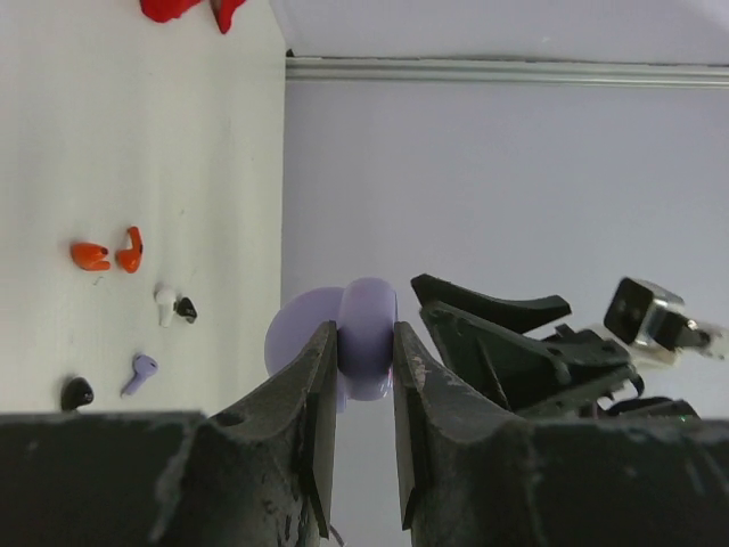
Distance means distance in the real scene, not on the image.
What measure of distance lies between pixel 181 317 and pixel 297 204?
1.571ft

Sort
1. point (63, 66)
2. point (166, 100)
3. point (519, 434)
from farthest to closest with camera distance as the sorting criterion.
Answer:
point (166, 100) > point (63, 66) > point (519, 434)

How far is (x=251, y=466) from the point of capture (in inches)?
1.41

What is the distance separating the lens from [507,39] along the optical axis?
2.415ft

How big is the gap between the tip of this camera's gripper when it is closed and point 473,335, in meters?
0.132

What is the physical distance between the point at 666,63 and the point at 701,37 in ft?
0.271

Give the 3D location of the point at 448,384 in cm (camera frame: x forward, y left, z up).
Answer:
(9.3, -1.6, -2.3)

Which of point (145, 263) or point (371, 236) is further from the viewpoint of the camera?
point (371, 236)

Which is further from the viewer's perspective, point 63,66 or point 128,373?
point 128,373

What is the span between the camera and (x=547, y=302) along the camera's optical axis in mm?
337

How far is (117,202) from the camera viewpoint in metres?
0.280

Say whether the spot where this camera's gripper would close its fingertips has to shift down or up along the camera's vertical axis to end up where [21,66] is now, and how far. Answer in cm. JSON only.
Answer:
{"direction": "up", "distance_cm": 11.4}

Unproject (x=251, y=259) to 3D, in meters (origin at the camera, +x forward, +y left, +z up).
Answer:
(0.586, 0.159, 0.018)

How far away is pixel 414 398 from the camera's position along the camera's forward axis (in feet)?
0.281

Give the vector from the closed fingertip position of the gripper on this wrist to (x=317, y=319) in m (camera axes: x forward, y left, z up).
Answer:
(0.024, 0.019, 0.001)

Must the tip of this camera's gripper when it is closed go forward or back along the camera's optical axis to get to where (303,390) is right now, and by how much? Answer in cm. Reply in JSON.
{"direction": "back", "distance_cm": 6.0}

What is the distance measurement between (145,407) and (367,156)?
2.009ft

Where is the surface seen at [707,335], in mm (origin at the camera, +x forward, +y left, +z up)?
(280, -214, -40)

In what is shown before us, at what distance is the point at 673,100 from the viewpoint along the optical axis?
81.0cm

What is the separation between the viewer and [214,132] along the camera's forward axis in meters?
0.445

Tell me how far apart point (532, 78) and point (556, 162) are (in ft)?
0.520

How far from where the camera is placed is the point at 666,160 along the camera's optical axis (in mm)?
813

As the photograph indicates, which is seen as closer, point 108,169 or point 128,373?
point 108,169

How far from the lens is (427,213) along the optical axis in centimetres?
82.3

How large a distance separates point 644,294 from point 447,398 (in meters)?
0.273

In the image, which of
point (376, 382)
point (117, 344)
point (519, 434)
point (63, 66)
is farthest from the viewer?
point (117, 344)

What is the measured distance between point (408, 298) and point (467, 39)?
455 millimetres
